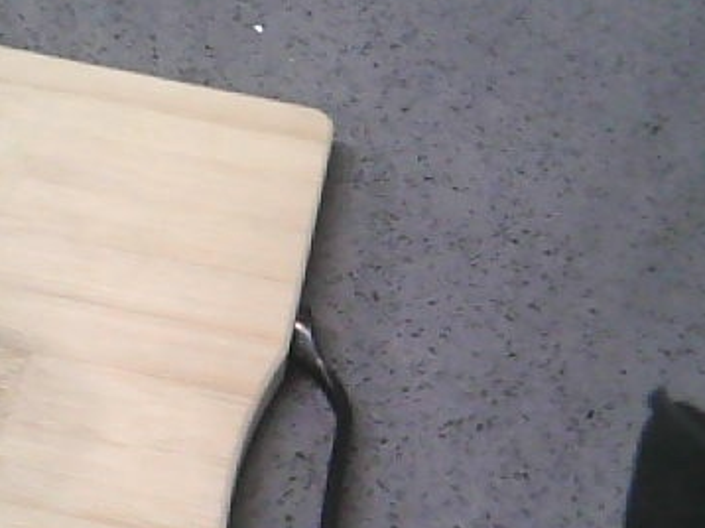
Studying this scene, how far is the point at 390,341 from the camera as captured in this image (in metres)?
0.293

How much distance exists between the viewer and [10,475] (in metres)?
0.230

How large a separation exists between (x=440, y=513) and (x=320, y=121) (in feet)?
0.439

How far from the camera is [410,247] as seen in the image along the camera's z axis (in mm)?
318

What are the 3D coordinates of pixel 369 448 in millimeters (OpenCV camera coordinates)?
(4, 51, 270)

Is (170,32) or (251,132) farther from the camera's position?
(170,32)

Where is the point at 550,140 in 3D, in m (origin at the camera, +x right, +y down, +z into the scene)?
(0.073, -0.046, 0.362)

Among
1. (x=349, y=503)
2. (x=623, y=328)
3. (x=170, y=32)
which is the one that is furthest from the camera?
(x=170, y=32)

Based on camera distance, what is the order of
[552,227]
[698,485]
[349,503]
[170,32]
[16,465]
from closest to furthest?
1. [698,485]
2. [16,465]
3. [349,503]
4. [552,227]
5. [170,32]

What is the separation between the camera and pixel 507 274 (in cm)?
31.7

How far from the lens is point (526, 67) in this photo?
387mm

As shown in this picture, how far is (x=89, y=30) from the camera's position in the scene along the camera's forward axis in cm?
36.4

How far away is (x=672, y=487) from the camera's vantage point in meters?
0.112

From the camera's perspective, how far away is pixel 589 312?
313mm

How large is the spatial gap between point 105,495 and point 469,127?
0.645ft

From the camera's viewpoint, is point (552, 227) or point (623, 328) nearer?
point (623, 328)

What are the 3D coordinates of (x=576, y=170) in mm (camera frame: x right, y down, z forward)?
(80, -34, 354)

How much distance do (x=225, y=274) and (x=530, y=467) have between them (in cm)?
10.1

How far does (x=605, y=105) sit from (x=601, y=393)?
13.3 centimetres

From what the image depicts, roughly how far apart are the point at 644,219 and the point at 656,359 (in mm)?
59

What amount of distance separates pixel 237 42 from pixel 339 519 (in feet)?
0.644

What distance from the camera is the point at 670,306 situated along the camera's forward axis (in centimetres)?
31.9

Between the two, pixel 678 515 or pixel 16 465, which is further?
pixel 16 465
